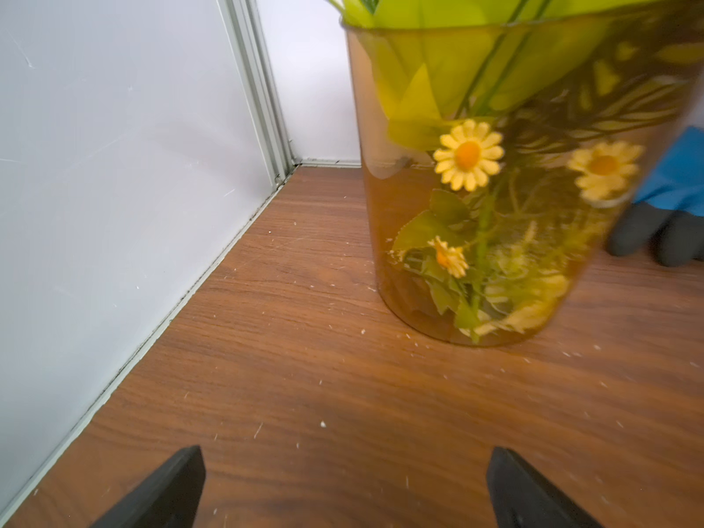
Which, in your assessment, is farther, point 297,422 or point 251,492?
point 297,422

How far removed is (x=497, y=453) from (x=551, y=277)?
11.7 cm

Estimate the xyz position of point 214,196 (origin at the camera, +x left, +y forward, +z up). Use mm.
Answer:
(168, 357, 75)

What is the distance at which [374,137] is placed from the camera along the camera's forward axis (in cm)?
15.2

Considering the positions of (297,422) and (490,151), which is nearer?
(490,151)

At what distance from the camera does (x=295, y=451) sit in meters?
0.173

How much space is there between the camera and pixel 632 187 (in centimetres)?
14.0

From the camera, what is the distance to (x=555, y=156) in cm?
12.5

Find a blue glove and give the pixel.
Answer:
(701, 183)

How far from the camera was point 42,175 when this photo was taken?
0.689ft

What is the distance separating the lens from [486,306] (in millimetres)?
185

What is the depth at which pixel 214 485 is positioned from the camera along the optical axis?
164 millimetres

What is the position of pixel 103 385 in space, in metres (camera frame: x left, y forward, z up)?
(0.224, 0.250, -0.102)

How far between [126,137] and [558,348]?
383mm

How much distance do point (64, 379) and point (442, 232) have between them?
30.9 cm

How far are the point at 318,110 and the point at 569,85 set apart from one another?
364 mm

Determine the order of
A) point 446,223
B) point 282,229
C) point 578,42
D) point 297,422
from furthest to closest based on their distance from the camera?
point 282,229, point 297,422, point 446,223, point 578,42

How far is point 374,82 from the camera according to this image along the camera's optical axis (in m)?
0.133

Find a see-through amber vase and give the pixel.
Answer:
(486, 205)
